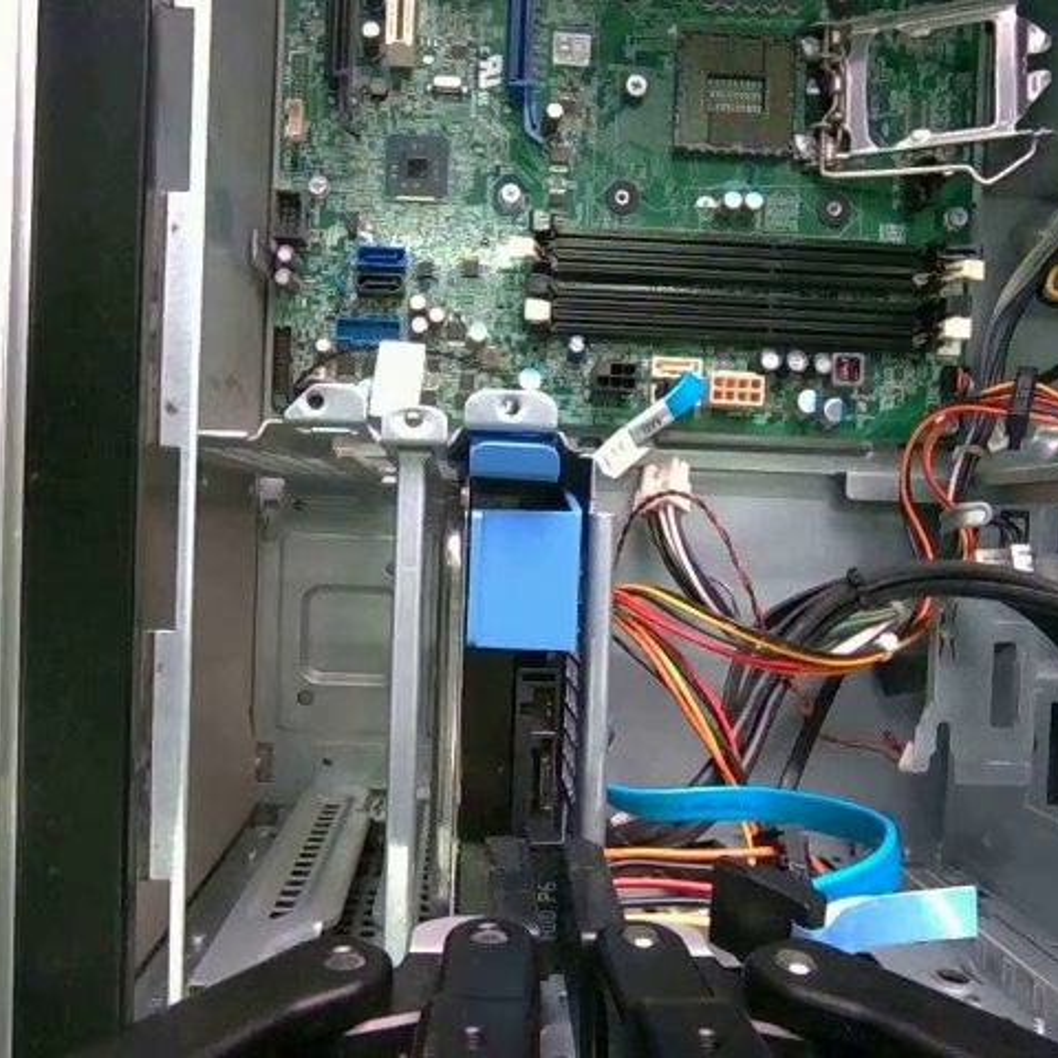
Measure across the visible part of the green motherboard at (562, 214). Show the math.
Real span ≈ 23.9 cm
Endpoints: (276, 208), (966, 224)
Span in pixels = √((966 - 276)² + (224 - 208)²) = 690 px
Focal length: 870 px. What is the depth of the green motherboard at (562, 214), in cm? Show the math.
Depth = focal length · real span / span in pixels = 870 · 23.9 / 690 = 30.1 cm
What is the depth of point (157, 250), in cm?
14.8
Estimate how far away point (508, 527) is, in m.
0.161
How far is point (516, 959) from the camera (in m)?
0.105
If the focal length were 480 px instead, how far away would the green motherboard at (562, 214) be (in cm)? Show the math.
Depth = focal length · real span / span in pixels = 480 · 23.9 / 690 = 16.6 cm
